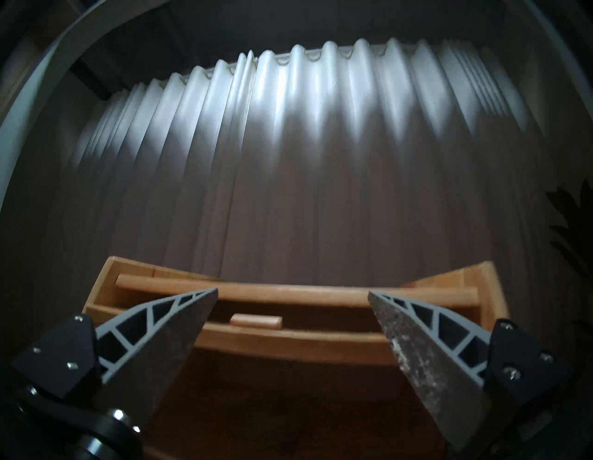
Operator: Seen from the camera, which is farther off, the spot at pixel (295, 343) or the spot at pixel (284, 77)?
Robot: The spot at pixel (284, 77).
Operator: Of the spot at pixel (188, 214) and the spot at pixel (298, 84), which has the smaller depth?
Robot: The spot at pixel (188, 214).
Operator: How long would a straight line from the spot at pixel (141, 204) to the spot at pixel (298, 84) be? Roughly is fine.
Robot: 125 cm.
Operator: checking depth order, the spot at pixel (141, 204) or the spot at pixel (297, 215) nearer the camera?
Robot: The spot at pixel (297, 215).
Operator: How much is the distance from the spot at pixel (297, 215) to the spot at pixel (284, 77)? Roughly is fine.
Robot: 106 cm.
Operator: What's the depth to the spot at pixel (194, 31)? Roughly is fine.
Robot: 208 cm.
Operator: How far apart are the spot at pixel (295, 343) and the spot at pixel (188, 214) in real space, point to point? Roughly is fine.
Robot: 119 cm.
